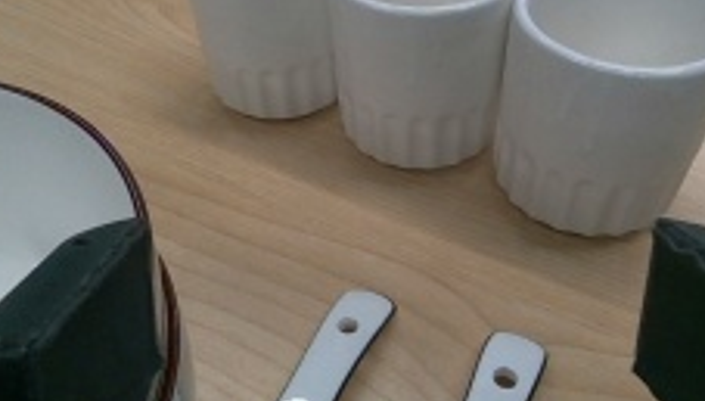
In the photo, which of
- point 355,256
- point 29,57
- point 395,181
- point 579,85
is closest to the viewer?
point 579,85

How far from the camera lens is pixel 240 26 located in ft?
0.78

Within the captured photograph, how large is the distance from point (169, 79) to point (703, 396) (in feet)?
0.86

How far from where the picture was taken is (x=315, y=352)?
187mm

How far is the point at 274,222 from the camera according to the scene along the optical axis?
9.34 inches

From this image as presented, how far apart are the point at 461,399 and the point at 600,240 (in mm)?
76

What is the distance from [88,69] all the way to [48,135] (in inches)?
7.14

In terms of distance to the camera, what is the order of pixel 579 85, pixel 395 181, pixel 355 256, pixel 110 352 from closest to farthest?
pixel 110 352 < pixel 579 85 < pixel 355 256 < pixel 395 181

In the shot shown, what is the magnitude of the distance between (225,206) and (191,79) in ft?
0.27

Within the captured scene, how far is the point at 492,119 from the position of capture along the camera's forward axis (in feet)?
0.79

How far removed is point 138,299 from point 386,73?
0.15 meters

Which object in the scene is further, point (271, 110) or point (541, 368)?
point (271, 110)

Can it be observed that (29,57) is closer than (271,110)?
No

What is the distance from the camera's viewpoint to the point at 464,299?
21.1 cm

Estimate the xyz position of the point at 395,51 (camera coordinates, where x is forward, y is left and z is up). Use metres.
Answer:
(0.211, -0.013, 0.046)

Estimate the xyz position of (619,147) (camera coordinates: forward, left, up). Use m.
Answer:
(0.192, -0.075, 0.015)

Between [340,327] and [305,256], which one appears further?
[305,256]

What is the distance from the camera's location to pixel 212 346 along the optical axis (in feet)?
0.67

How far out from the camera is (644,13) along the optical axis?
21.9cm

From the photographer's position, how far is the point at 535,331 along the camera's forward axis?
0.20 metres

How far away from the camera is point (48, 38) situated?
0.33 metres

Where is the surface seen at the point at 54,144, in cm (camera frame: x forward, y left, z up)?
(14.3, 6.4, 1.2)
